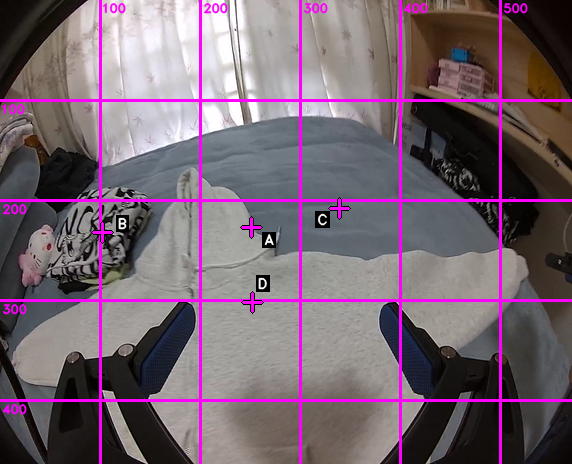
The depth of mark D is 32.8 cm.
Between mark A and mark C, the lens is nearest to mark A.
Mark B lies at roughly 40.0 cm from the camera.
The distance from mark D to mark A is 15.1 cm.
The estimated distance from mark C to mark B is 57.2 cm.
